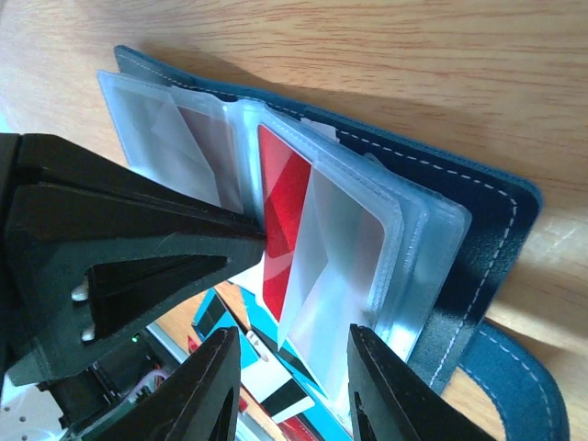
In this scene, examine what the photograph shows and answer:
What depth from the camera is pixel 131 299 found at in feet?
0.410

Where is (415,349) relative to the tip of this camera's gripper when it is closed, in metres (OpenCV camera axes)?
(0.034, 0.003, 0.006)

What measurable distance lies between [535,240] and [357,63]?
5.3cm

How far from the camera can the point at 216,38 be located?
0.360 feet

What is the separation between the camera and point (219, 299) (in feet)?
0.730

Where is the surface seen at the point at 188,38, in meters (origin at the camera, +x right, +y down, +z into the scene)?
(-0.034, -0.060, 0.119)

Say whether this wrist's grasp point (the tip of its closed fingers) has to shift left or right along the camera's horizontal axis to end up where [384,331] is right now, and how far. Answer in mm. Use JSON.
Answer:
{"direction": "right", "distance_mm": 25}

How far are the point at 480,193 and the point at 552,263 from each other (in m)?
0.020

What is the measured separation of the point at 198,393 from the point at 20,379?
0.079 meters

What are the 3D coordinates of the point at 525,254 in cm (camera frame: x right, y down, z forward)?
(4.9, 0.8, 7.5)

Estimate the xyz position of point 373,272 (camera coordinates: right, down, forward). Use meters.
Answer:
(0.019, 0.013, 0.086)

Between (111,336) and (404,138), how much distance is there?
0.353ft

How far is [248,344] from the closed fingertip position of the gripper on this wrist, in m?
0.135

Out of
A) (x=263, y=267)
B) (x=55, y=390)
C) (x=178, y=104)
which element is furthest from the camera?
(x=55, y=390)

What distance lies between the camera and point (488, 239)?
7.6 cm

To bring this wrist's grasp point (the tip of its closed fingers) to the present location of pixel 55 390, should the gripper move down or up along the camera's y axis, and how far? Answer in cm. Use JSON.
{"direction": "down", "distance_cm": 15.9}

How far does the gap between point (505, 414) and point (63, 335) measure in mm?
121

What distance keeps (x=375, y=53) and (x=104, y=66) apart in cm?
15.6

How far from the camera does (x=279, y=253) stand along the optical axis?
0.422 feet

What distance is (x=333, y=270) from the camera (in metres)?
0.100

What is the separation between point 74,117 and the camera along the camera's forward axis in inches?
10.08

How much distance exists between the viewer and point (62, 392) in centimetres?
40.3

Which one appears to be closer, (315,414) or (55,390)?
(315,414)

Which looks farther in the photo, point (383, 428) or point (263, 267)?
point (263, 267)

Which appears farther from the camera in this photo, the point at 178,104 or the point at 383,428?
the point at 178,104

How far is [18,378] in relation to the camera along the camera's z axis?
105 mm

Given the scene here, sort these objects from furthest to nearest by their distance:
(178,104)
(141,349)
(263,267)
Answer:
(141,349) → (263,267) → (178,104)
